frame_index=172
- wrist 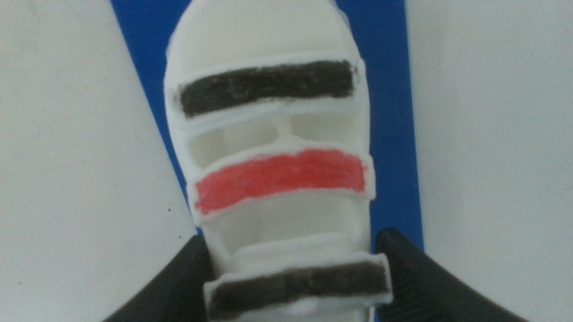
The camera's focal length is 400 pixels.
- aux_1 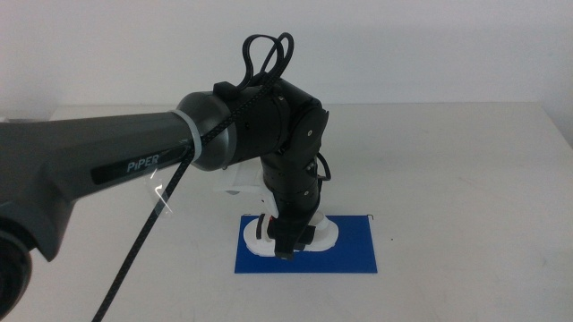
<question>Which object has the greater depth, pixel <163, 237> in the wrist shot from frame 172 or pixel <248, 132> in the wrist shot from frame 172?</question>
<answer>Pixel <163, 237> in the wrist shot from frame 172</answer>
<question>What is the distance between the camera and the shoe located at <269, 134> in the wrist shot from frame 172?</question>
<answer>Approx. 10.2 cm</answer>
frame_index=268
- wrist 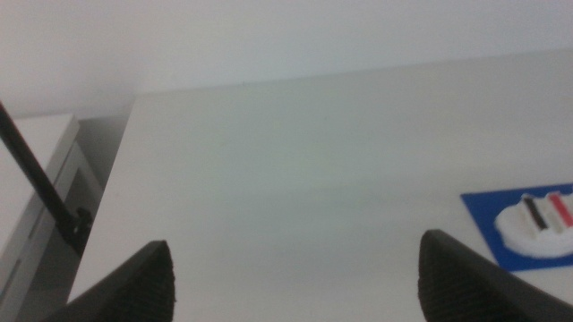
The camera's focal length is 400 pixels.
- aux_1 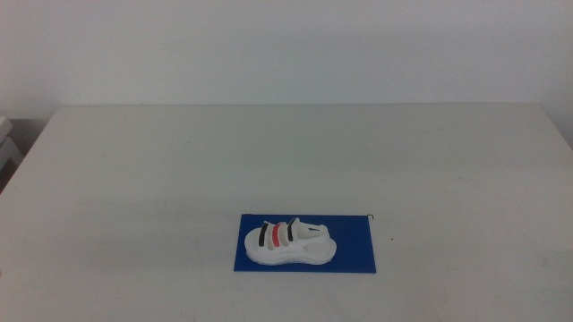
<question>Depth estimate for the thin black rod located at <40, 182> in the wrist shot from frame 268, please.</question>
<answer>Approx. 45.8 cm</answer>
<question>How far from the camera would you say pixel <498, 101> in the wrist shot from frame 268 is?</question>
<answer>Approx. 56.9 cm</answer>
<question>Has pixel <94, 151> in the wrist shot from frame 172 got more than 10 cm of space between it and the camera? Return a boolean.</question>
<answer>True</answer>
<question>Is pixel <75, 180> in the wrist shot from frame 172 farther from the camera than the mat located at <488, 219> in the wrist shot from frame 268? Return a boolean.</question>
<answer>False</answer>
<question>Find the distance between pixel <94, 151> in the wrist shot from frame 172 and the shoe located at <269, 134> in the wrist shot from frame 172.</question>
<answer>Approx. 8.3 cm</answer>
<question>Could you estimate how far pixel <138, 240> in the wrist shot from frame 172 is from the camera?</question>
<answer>Approx. 17.1 cm</answer>
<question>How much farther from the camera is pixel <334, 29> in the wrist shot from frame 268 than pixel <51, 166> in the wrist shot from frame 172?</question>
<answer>46.3 cm</answer>
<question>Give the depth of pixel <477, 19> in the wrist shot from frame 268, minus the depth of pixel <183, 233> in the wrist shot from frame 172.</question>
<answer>45.4 cm</answer>
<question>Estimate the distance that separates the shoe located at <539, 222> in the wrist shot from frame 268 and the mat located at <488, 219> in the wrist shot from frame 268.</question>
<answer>Approx. 4.9 cm</answer>
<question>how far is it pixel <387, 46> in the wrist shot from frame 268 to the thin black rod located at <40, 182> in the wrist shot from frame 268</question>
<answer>Approx. 51.6 cm</answer>
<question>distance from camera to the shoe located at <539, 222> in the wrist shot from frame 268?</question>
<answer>Approx. 35.9 cm</answer>
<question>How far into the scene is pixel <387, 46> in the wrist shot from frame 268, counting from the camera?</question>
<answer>Approx. 64.0 cm</answer>
